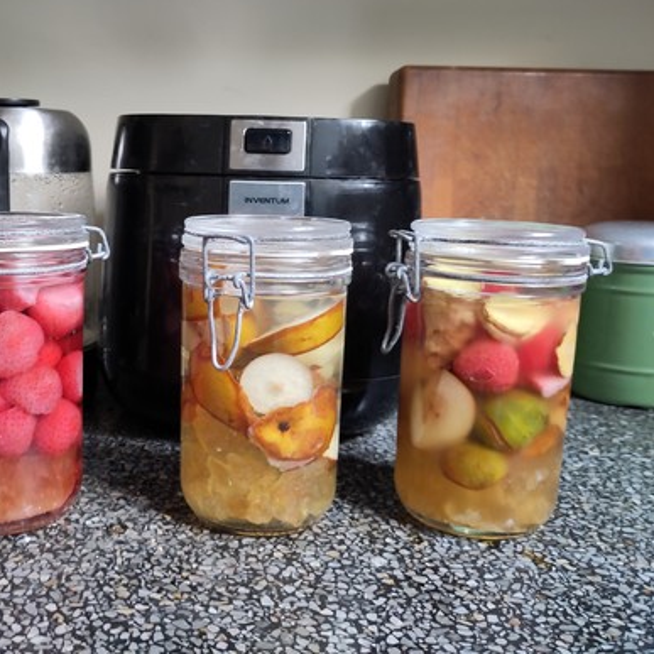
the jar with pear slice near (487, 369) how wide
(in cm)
About 10.8 centimetres across.
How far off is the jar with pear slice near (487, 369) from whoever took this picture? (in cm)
About 73.1 centimetres from the camera.
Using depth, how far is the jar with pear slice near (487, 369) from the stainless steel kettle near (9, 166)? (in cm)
I get 36.2 centimetres.
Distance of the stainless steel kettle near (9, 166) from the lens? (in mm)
Estimated at 897 millimetres.
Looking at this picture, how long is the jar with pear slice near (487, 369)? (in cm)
17.9 centimetres end to end.
